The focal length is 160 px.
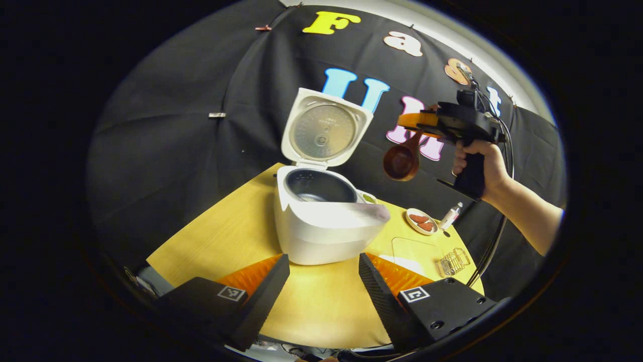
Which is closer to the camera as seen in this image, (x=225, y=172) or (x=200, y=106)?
(x=200, y=106)

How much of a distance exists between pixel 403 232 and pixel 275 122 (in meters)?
0.854

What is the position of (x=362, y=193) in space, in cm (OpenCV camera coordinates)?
(19.5, 4.8, 75.4)

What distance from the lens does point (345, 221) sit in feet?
0.888

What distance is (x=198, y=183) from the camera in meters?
0.717

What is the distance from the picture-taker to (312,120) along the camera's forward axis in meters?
0.415

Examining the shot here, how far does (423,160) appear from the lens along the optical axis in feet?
2.387

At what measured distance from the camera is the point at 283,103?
704 mm

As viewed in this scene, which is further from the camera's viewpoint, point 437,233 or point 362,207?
point 437,233

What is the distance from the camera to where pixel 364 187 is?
0.844 meters

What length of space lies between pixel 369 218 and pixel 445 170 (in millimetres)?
759

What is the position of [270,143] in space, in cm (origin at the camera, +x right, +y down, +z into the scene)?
(-28.1, -25.2, 80.3)

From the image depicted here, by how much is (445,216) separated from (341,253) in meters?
0.726

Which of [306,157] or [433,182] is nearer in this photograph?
[306,157]

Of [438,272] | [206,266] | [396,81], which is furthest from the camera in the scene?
[396,81]

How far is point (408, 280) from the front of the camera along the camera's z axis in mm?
85

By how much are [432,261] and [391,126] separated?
72.1cm

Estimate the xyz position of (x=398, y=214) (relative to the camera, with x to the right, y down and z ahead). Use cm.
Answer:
(37.5, 16.9, 72.3)

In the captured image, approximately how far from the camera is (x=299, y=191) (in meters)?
0.527

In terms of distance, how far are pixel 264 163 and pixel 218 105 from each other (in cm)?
47.1

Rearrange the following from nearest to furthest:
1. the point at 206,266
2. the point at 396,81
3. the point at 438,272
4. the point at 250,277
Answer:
the point at 250,277
the point at 206,266
the point at 438,272
the point at 396,81

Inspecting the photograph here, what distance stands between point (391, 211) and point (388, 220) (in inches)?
18.09

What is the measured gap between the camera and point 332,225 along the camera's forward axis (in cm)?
25.6
